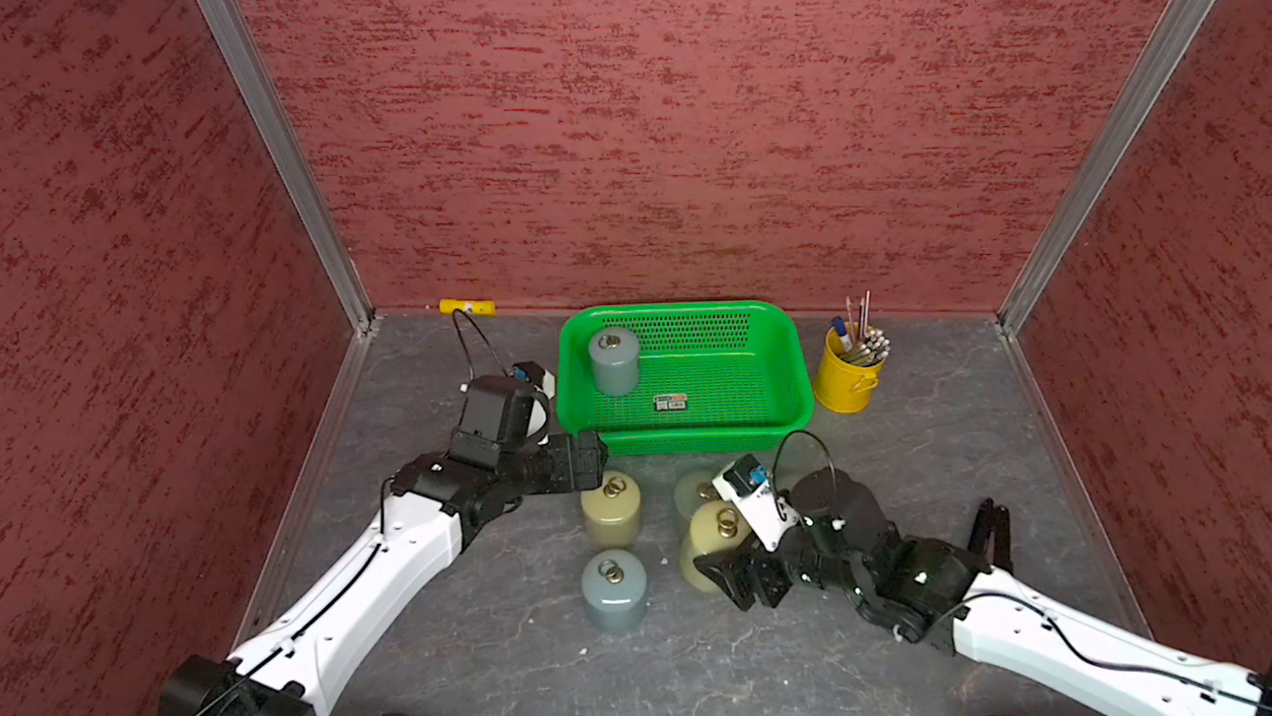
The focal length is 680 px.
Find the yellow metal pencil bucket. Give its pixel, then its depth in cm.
(845, 386), 104.8 cm
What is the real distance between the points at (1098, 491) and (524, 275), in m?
0.995
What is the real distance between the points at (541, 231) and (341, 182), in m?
0.312
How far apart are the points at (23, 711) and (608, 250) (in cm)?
90.0
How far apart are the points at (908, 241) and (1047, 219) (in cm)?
22.0
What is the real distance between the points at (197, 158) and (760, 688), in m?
0.943
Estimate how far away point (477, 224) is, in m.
1.125
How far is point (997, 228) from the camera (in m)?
1.127
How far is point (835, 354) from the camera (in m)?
1.027
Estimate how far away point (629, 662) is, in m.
0.849
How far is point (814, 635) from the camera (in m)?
0.877
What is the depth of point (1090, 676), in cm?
47.2
